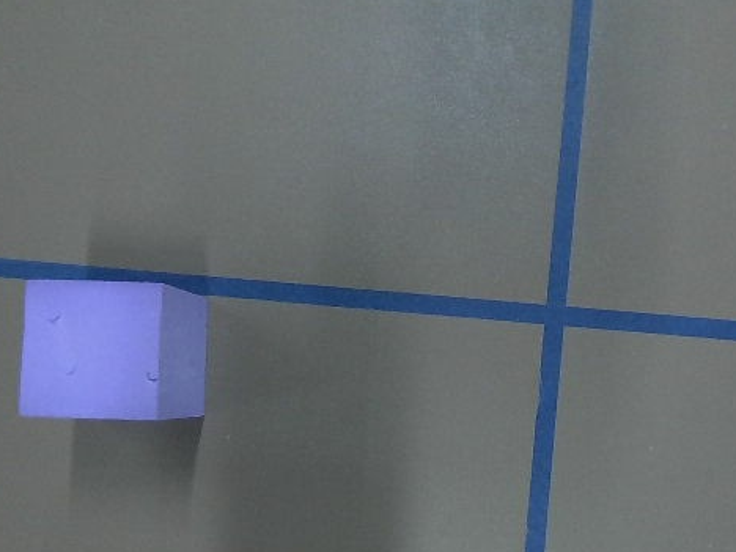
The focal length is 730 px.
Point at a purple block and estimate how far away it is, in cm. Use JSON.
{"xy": [110, 349], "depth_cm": 31.5}
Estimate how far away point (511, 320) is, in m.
0.373
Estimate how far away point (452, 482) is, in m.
0.370
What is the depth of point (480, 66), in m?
0.379
